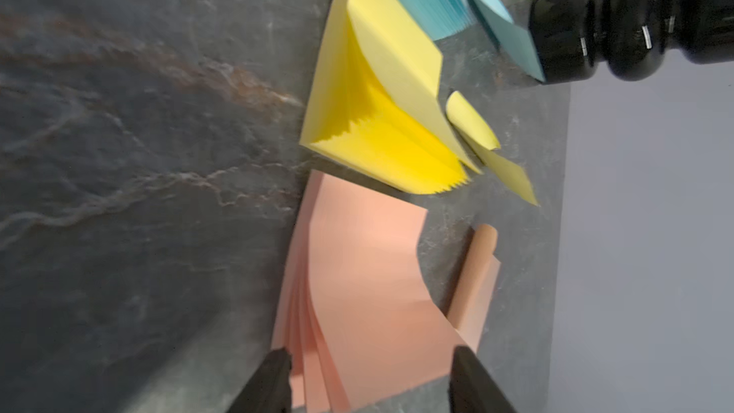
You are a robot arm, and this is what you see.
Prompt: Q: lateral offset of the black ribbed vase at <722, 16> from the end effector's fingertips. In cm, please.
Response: 28.7 cm right

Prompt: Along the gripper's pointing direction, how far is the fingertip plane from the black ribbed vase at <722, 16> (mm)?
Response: 232 mm

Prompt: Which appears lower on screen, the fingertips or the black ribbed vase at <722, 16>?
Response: the fingertips

